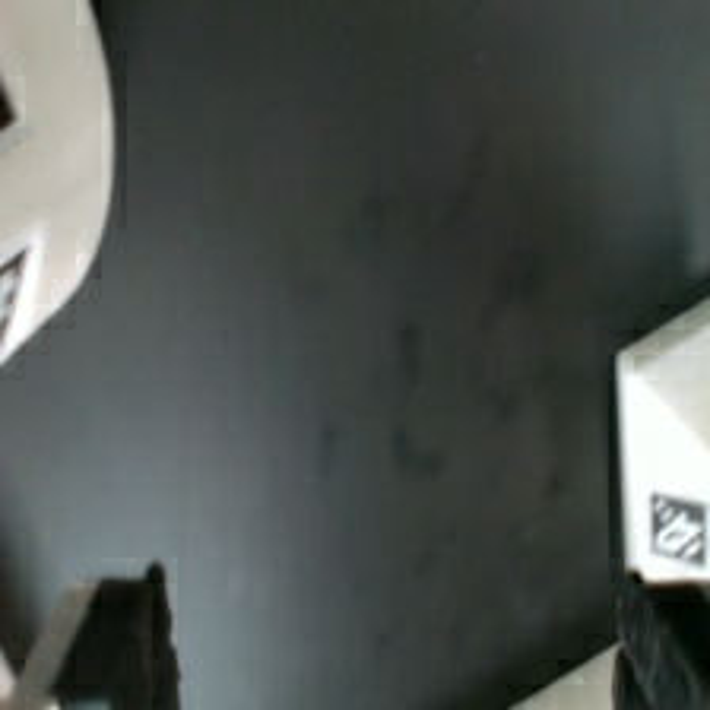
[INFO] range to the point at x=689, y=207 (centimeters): 19.1
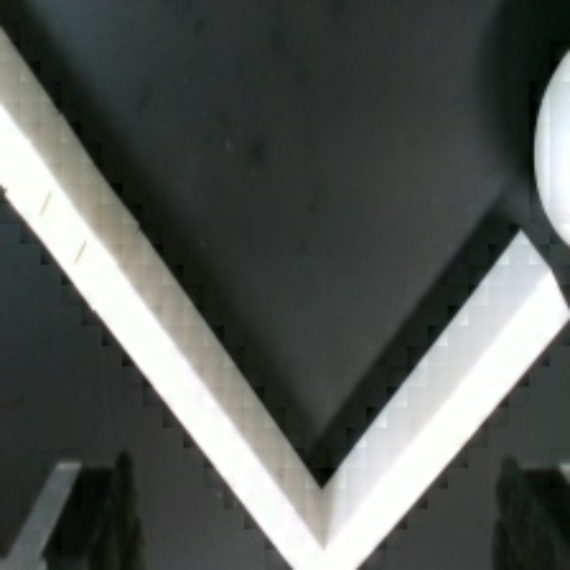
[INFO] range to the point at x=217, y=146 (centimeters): 21.4
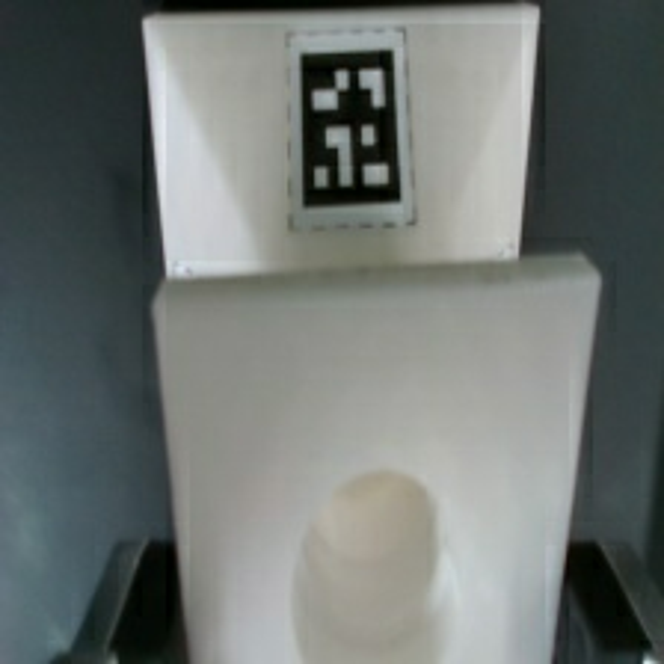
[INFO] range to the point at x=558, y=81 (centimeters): 11.8
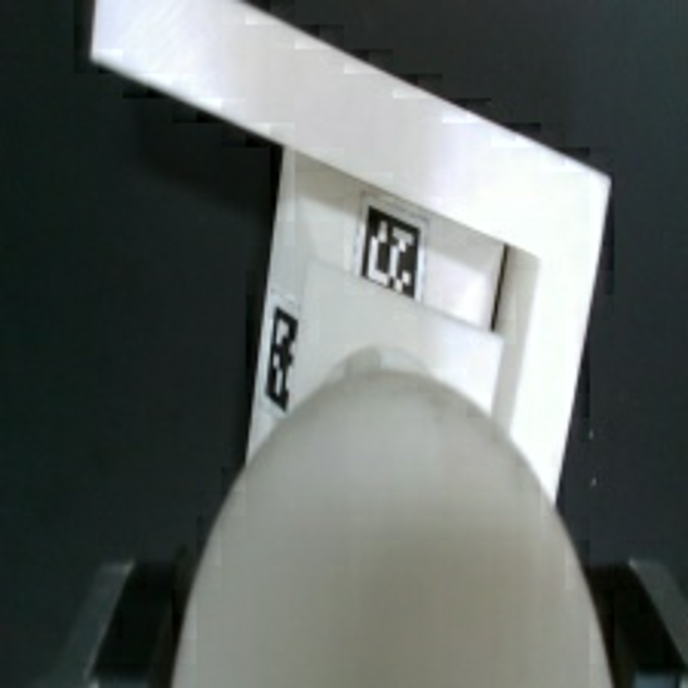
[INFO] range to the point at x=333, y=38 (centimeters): 18.6
